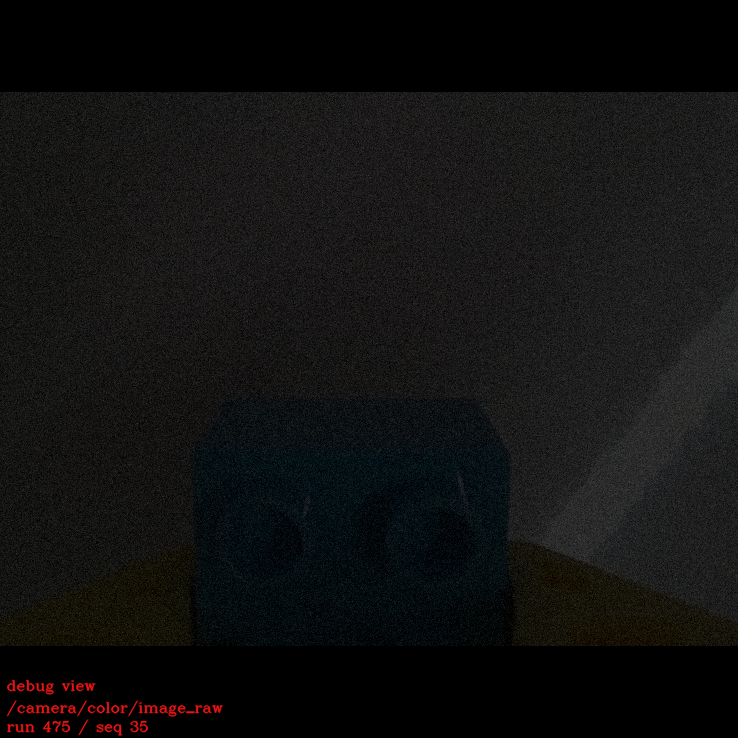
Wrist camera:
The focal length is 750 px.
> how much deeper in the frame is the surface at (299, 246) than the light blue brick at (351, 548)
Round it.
About 7cm.
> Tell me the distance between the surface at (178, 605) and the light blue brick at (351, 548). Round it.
About 2cm.
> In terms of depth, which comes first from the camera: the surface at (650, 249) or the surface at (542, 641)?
The surface at (542, 641).
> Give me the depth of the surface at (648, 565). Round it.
About 15cm.
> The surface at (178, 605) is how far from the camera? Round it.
About 8cm.
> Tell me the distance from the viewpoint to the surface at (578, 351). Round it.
About 14cm.
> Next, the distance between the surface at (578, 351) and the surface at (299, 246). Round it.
About 6cm.
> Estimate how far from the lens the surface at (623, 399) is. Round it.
About 15cm.
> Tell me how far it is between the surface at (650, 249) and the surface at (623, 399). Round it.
About 3cm.
